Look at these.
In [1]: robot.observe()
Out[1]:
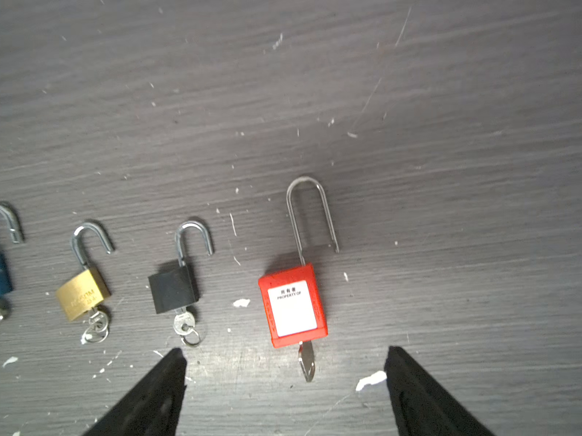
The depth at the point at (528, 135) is 17.2 centimeters.
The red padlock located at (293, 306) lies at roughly 16.4 centimeters from the camera.
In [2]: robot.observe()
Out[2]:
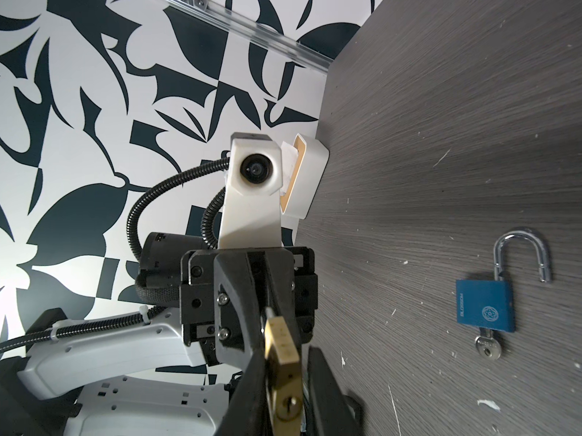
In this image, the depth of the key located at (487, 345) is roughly 19.1 centimeters.
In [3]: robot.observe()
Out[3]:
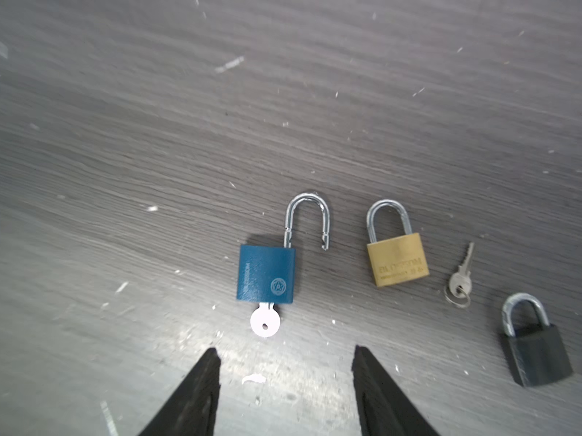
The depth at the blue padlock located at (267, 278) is 15.8 centimeters.
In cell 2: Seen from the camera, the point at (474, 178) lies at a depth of 23.4 centimeters.
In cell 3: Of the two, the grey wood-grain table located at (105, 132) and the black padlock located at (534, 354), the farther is the grey wood-grain table.
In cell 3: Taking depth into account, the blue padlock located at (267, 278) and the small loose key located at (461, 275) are 13.0 centimeters apart.
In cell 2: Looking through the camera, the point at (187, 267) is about 17.1 centimeters away.
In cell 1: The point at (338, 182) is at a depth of 18.3 centimeters.
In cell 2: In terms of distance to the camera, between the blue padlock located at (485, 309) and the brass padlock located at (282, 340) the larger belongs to the blue padlock.
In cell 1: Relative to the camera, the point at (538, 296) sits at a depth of 16.8 centimeters.
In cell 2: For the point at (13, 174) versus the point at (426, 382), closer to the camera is the point at (426, 382).
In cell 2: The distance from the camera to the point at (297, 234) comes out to 67.0 centimeters.
